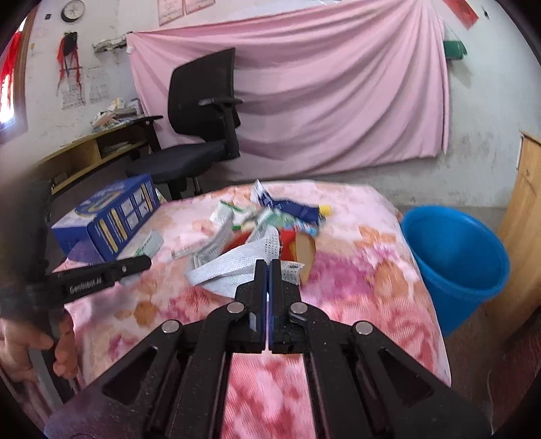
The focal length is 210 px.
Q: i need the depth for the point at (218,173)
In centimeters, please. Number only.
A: 119.7
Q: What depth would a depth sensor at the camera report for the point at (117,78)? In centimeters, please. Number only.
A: 97.3
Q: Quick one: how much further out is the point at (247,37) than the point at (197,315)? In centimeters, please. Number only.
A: 60.8
